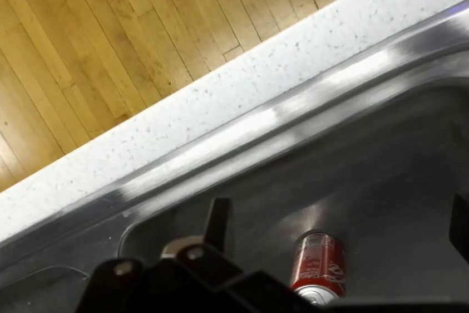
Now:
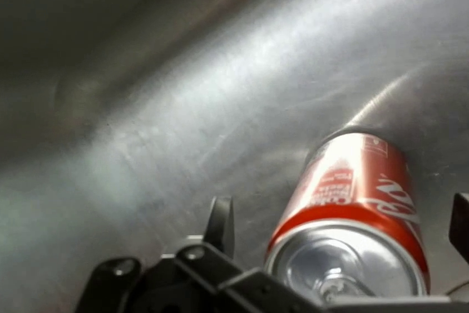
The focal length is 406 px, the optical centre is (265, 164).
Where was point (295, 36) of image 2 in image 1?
[292, 187]
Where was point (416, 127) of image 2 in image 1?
[347, 230]
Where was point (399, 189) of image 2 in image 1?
[338, 268]
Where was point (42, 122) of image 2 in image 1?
[165, 224]
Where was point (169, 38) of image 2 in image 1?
[230, 183]
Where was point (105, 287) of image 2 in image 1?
on the gripper
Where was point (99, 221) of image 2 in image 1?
hidden
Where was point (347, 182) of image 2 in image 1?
[317, 265]
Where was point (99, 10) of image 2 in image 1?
hidden
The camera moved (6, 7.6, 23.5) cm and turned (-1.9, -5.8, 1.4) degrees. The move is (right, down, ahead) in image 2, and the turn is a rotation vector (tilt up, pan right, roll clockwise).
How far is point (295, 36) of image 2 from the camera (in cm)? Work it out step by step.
Match in image 1: (292, 187)
Lens distortion: small
Corrected for the turn = (292, 187) rotated by (1.9, 5.8, -1.4) degrees = (334, 173)
Disparity in y = 173 − 36 = 137 px
Pixels from centre = 173 − 164 = 9 px
Depth = (focal length × move down − pixels from centre × move ahead) ÷ disparity = (406 × 7.6 − 9 × 23.5) ÷ 137 = (3085.6 − 211.5) ÷ 137 = 2874.1 ÷ 137 = 21.0 cm
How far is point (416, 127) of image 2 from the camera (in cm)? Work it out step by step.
Match in image 1: (347, 230)
Lens distortion: small
Corrected for the turn = (347, 230) rotated by (1.9, 5.8, -1.4) degrees = (392, 215)
Disparity in y = 215 − 127 = 88 px
Pixels from centre = 215 − 164 = 51 px
Depth = (focal length × move down − pixels from centre × move ahead) ÷ disparity = (406 × 7.6 − 51 × 23.5) ÷ 88 = (3085.6 − 1198.5) ÷ 88 = 1887.1 ÷ 88 = 21.4 cm
